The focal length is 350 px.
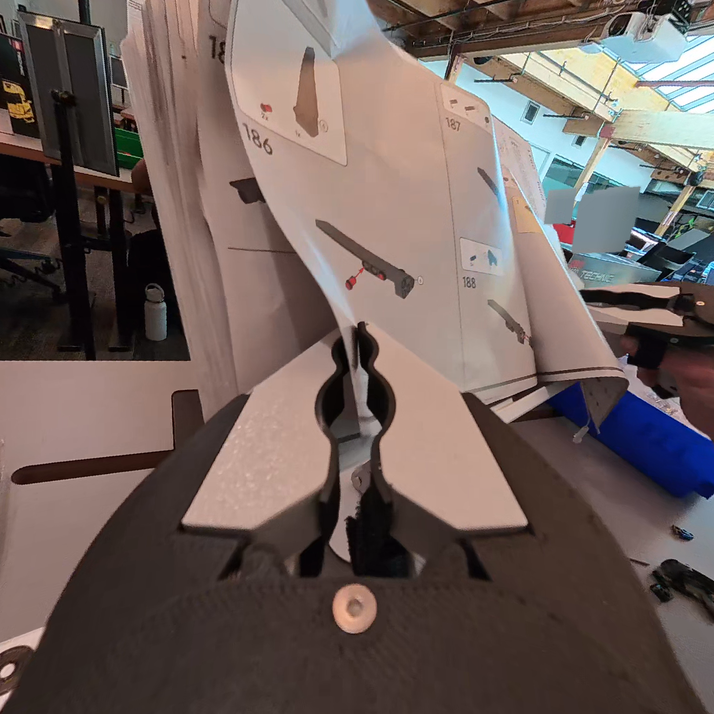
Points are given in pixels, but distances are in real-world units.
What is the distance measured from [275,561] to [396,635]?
0.072 ft

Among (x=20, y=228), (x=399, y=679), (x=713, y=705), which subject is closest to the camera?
(x=399, y=679)

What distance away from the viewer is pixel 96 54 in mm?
844

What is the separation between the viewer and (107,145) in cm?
93.8

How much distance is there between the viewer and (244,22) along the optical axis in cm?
12.5

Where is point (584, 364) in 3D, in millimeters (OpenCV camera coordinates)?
(171, 6, 266)

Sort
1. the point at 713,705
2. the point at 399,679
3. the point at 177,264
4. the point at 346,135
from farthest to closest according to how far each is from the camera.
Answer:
the point at 713,705 > the point at 346,135 > the point at 177,264 > the point at 399,679

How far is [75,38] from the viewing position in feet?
2.756

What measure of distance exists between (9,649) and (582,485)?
0.586m

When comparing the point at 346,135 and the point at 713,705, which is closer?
the point at 346,135

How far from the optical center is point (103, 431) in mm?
349

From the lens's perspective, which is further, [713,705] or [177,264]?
[713,705]

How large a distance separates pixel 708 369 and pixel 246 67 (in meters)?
0.441

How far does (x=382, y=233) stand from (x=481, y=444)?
4.96 inches

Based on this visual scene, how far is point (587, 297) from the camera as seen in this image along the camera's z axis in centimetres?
39.1

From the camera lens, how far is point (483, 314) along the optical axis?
22.6 cm

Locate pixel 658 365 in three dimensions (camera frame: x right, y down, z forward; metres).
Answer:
(0.307, 0.009, 0.360)

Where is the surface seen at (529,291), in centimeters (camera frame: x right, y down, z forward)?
(13.9, -5.3, 28.6)

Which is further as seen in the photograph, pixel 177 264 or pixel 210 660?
pixel 177 264

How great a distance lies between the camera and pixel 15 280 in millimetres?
1817

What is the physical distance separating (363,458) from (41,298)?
2.274m

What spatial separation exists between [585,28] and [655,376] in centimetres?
616.0

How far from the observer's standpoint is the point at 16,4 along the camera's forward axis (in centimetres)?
464.5
